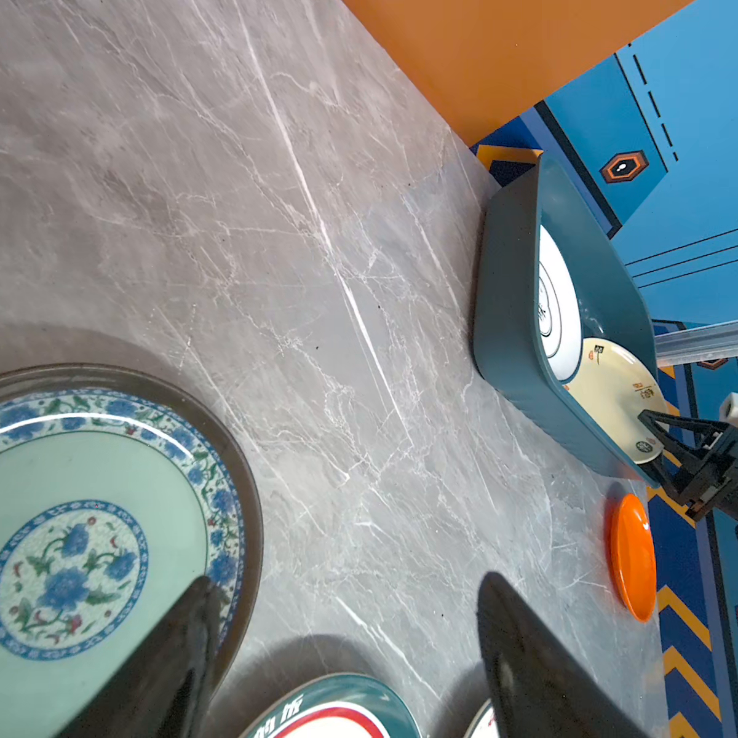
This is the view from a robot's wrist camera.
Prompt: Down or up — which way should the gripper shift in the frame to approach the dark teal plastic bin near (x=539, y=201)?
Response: Up

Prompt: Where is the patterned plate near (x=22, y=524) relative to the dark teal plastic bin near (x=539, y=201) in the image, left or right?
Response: Left

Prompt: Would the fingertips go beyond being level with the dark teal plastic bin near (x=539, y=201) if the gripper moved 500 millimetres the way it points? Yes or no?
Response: Yes

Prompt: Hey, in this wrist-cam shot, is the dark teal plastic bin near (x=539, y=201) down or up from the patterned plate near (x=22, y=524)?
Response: Up

